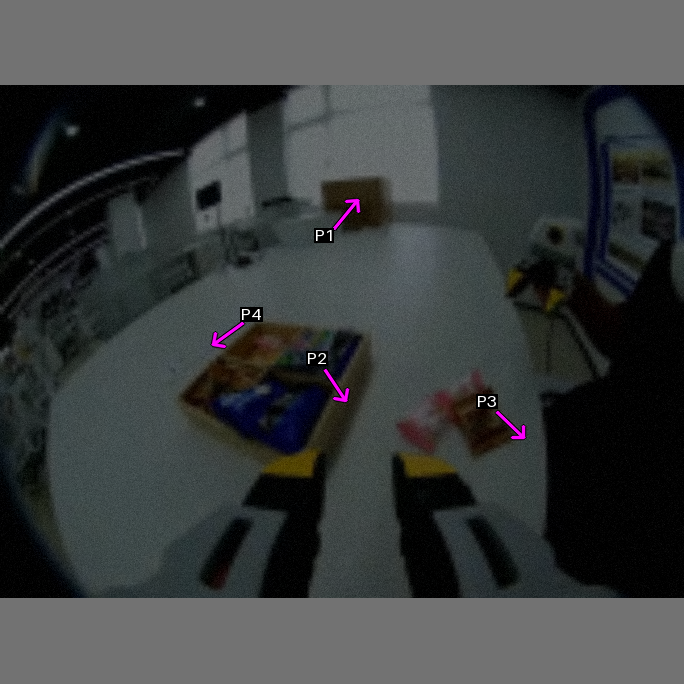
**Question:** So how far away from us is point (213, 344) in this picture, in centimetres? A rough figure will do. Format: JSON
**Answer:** {"value_cm": 44}

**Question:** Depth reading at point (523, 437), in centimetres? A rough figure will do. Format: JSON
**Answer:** {"value_cm": 20}

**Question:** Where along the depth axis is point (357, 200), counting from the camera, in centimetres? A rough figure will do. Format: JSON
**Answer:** {"value_cm": 150}

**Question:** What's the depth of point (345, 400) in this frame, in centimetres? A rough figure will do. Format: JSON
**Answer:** {"value_cm": 26}

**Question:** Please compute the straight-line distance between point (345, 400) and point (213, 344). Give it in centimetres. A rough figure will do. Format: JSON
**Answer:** {"value_cm": 33}

